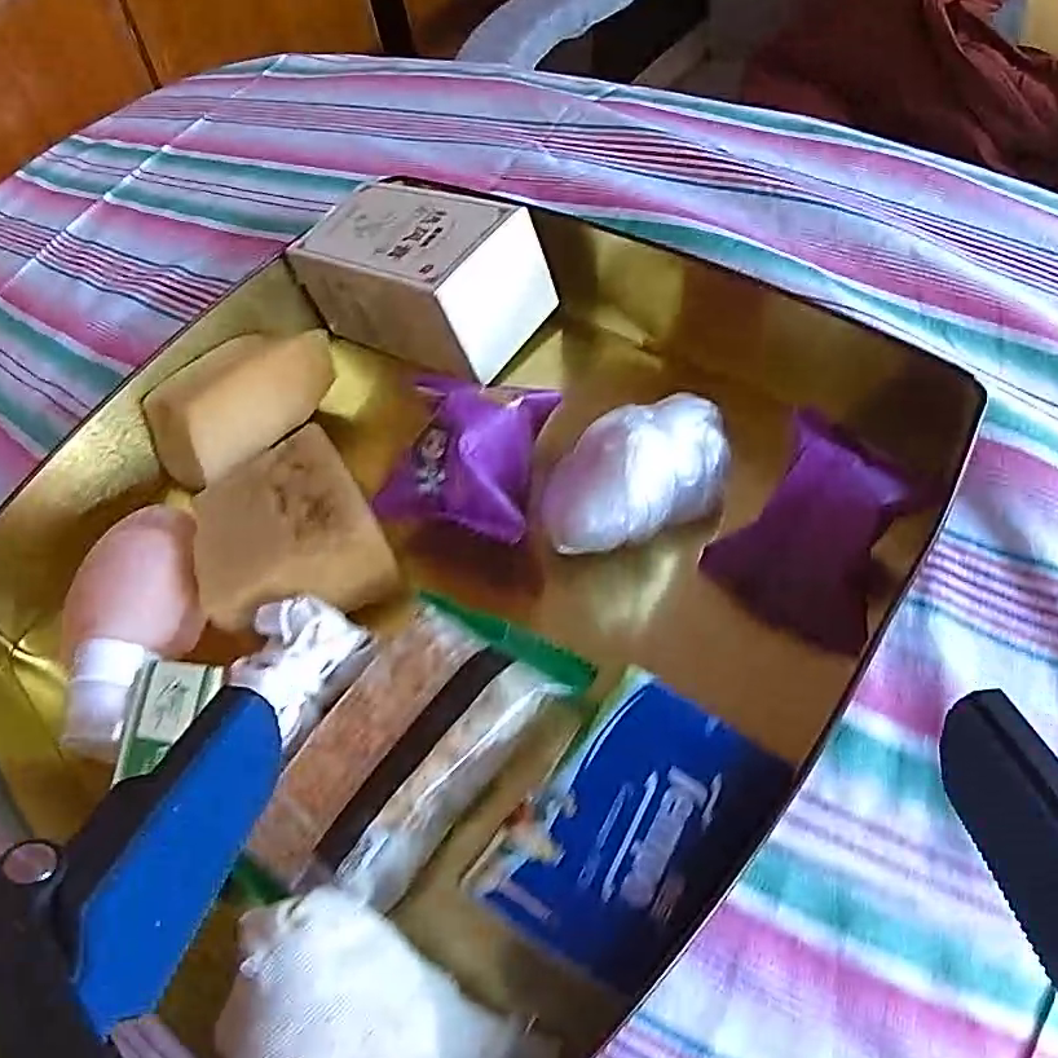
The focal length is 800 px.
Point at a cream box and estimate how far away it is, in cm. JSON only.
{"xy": [422, 281], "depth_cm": 26.6}
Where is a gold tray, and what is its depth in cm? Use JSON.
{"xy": [926, 449], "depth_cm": 25.2}
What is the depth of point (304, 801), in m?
0.19
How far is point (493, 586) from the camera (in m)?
0.26
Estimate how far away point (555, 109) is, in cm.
44.5
